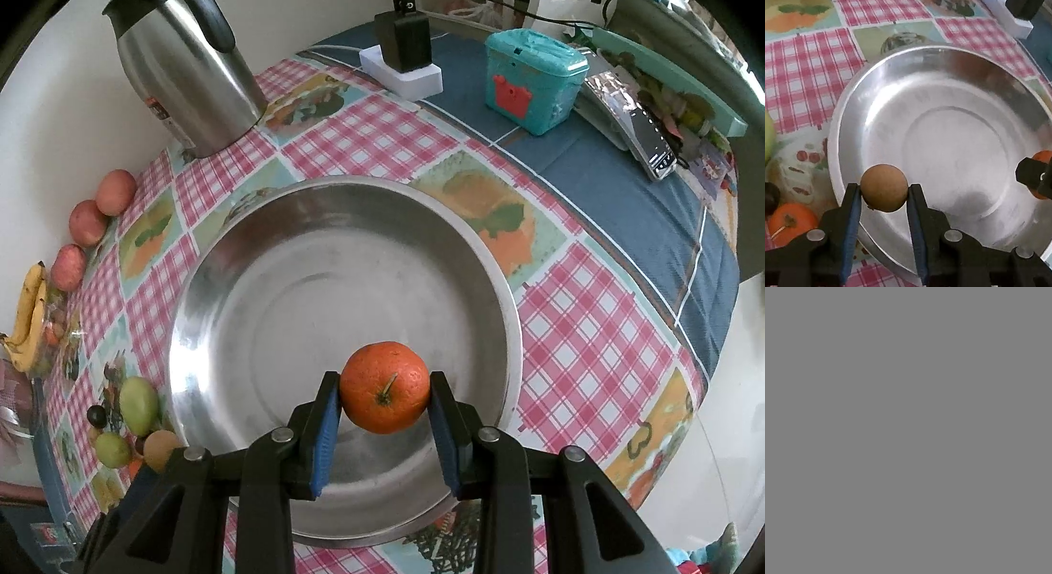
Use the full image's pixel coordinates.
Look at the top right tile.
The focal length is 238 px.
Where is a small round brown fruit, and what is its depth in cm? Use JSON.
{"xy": [884, 187], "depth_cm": 11.1}
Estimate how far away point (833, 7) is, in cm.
29.3
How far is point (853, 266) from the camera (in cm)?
15.7
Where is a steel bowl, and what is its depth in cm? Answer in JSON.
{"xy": [1023, 95], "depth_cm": 23.3}
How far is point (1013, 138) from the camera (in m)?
0.23
